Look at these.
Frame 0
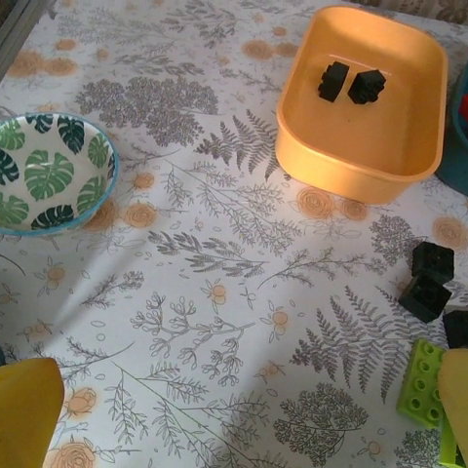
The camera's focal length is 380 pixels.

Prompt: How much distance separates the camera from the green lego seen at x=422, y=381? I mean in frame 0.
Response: 0.305 meters.

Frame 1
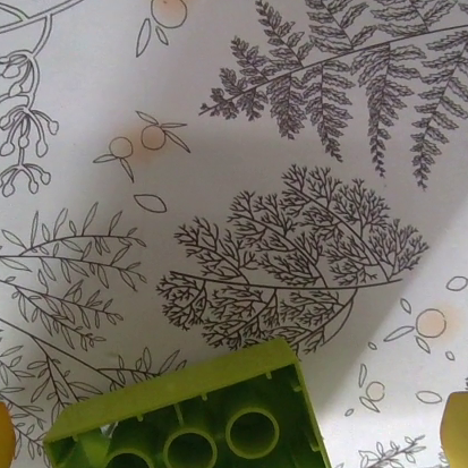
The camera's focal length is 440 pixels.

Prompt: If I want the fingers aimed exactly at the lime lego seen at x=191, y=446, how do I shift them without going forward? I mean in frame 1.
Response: 0.009 meters left; 0.022 meters down.

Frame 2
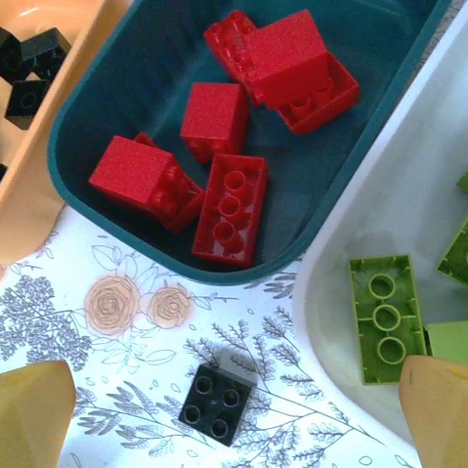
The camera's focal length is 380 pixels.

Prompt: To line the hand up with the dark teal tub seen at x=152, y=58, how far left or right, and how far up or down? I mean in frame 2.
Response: 0.052 meters left; 0.071 meters up.

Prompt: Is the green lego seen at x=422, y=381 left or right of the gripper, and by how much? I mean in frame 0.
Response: 0.143 meters right.

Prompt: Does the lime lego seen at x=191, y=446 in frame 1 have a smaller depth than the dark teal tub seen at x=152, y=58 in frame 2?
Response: Yes.

